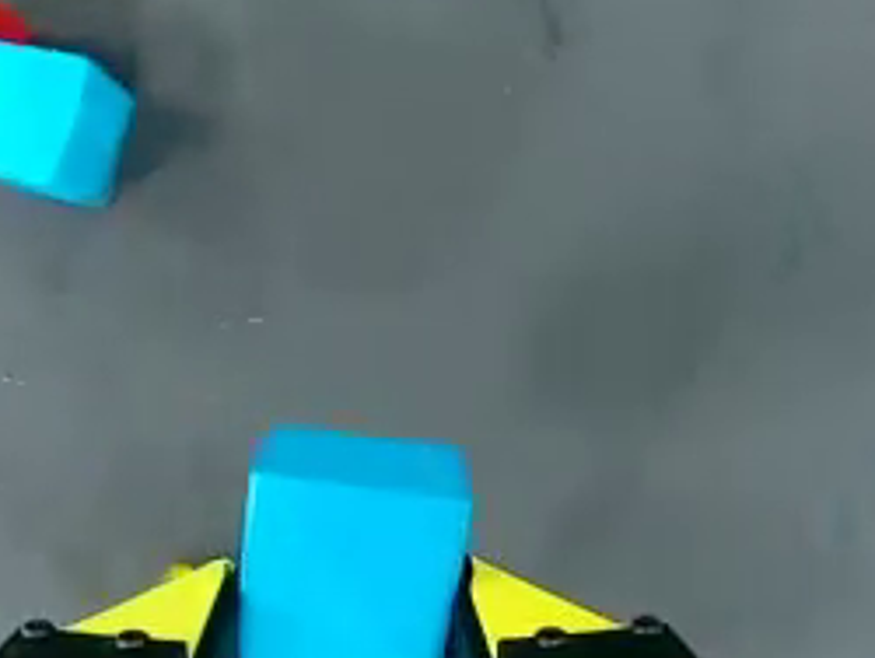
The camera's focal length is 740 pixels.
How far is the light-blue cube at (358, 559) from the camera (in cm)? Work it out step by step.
Real span ≈ 2.9 cm
Endpoints: (242, 546), (461, 571)
Span in the image = sqrt((461 - 242)^2 + (571 - 546)^2) = 220 px
Distance from the camera = focal length * real span / span in the image = 740 * 2.9 / 220 = 9.8 cm
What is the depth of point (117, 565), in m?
0.170
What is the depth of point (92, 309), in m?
0.173
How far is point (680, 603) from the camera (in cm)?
16.7
